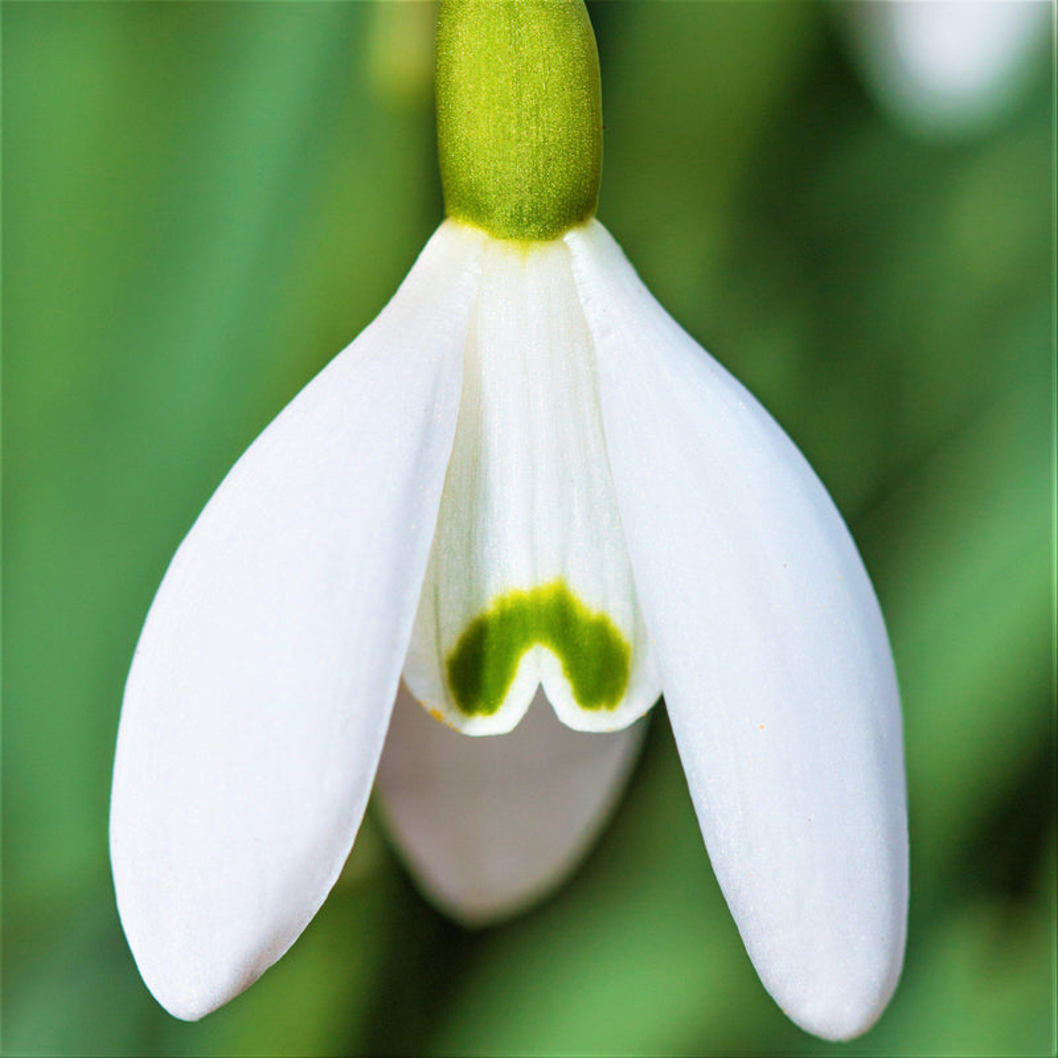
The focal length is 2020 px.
estimated depth of the outer white petal seen at column 758, row 660 ... 4.6 cm.
the white flower seen at column 488, row 598 depth from viewpoint ... 4.9 cm.
range to the spot at column 820, row 827 ... 4.6 cm.
3D distance between the white flower seen at column 488, row 598 and the outer white petal seen at column 758, row 660 ... 0.7 cm.
